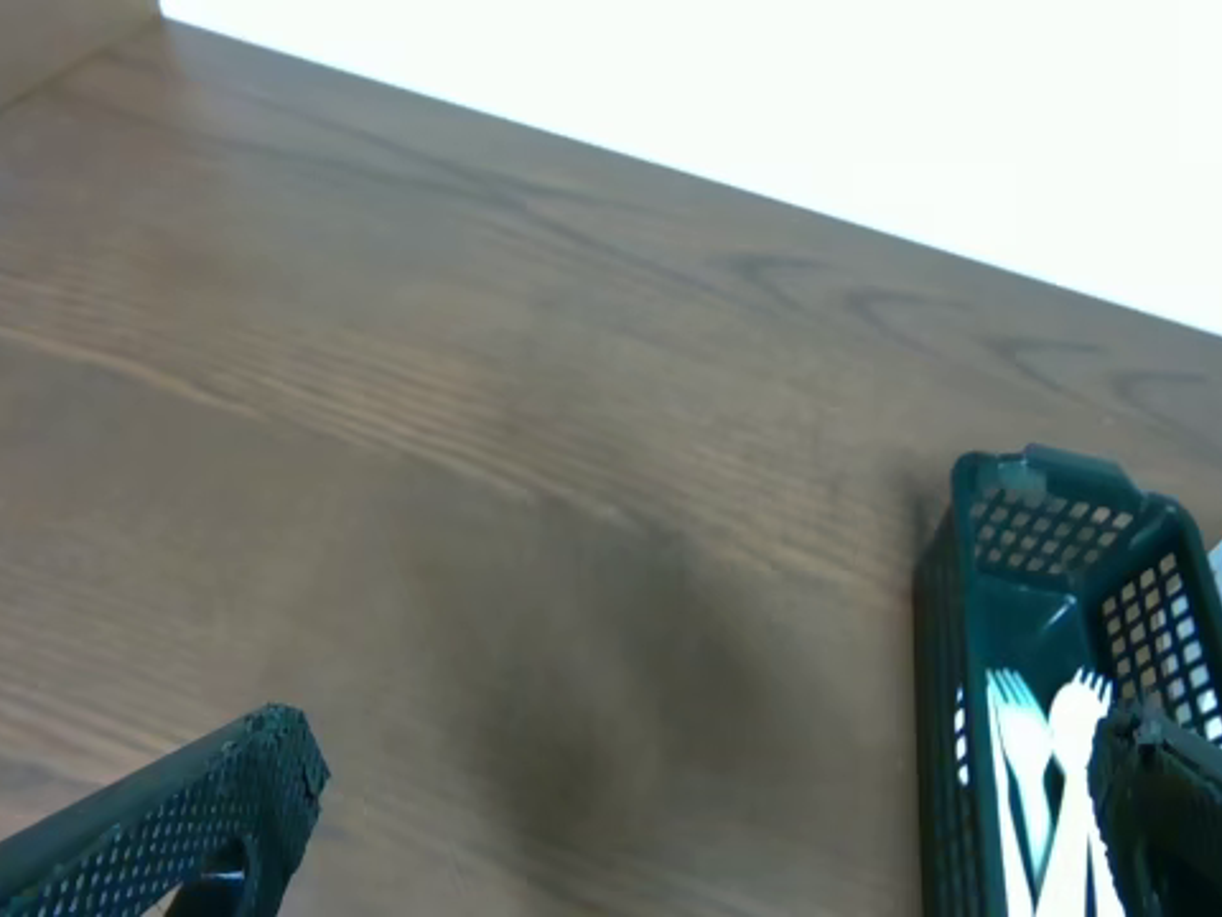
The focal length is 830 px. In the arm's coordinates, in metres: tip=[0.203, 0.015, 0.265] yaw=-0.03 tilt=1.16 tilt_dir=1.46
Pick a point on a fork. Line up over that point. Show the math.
Fork: pixel (1027, 734)
Going straight down, the gripper lands: below the picture
Gap right in the picture ≈ 0.219 m
Gap up in the picture ≈ 0.122 m
Picture right, in the arm's axes = (cos(yaw), sin(yaw)) = (cos(-0.03), sin(-0.03)) = (1.000, -0.030)
Picture up, in the arm's axes = (-sin(yaw), cos(yaw)) = (0.030, 1.000)
Move = gap right × picture right + gap up × picture up = 0.219 × (1.000, -0.030) + 0.122 × (0.030, 1.000) = (0.223, 0.115) m
Target = tip + move = (0.203, 0.015) + (0.223, 0.115) = (0.426, 0.130) m
Distance to move = √(0.223² + 0.115²) = 0.251 m
Already lined up (within 0.02 m)? 0.251 ≥ 0.02, so no
